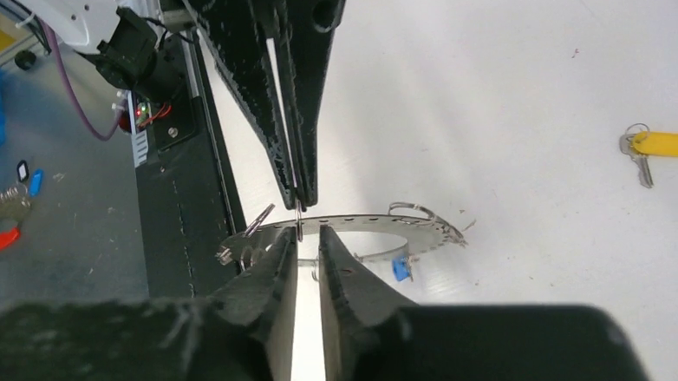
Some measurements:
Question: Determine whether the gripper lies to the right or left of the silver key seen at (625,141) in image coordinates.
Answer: left

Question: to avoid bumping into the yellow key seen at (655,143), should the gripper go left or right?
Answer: left

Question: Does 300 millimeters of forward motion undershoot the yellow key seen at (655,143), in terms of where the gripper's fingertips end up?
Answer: no

